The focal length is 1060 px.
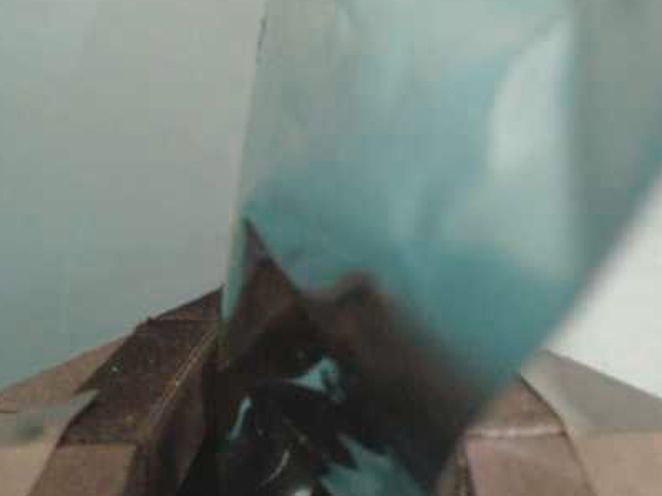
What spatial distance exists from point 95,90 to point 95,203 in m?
0.024

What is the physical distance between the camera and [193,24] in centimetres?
20.1

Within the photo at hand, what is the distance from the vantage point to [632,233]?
19.4cm

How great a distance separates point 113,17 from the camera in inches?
7.85

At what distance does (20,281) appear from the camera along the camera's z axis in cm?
16.9

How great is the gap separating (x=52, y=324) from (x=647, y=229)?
107 millimetres

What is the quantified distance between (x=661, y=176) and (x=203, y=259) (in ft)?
0.291

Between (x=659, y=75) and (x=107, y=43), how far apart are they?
110 millimetres

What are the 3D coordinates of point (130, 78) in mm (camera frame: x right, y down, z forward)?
(-36, -31, 192)

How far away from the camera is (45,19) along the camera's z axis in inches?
7.75

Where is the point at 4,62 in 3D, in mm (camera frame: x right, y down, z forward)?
(-59, -33, 190)

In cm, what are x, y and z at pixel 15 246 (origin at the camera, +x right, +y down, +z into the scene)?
(-5.1, 0.0, 17.2)

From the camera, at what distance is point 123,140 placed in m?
0.185

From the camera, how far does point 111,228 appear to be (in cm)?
17.6

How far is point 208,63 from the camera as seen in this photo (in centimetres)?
19.7

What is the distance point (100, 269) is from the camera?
6.77 inches
